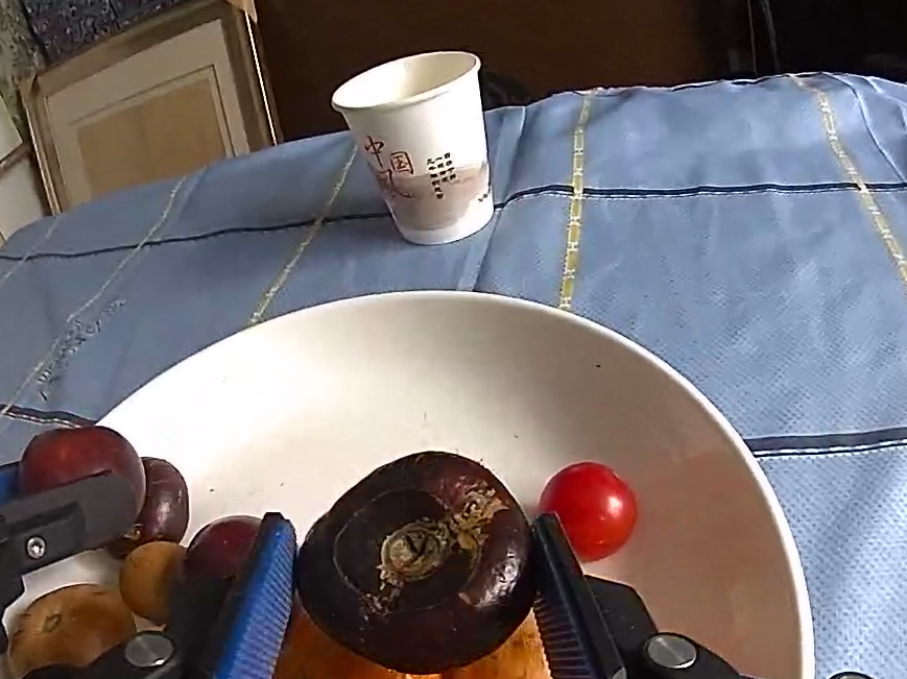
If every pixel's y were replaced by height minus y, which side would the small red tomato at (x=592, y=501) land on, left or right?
Right

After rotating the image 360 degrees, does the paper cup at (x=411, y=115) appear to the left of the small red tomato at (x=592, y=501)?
Yes

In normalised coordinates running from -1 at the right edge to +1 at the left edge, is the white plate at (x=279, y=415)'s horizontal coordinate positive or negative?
Positive

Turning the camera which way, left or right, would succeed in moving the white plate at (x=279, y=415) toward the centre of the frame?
Left

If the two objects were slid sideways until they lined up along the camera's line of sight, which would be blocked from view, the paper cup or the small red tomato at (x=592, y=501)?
The paper cup

